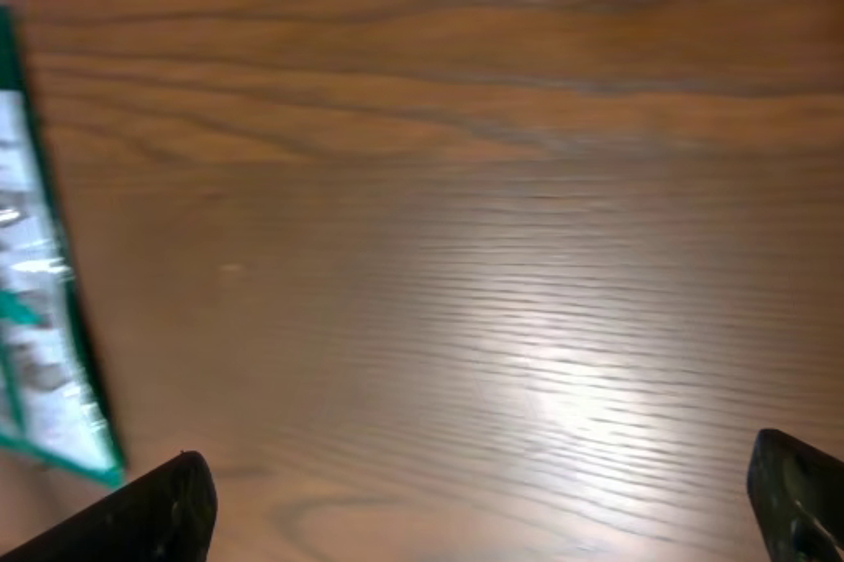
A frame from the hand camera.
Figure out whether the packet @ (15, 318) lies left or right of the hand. left
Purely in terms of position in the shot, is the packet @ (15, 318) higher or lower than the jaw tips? higher
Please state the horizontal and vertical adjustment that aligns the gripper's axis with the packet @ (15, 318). 0.275m left, then 0.075m down
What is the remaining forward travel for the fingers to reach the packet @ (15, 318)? 0.210m
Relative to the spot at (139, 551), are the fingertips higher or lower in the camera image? higher
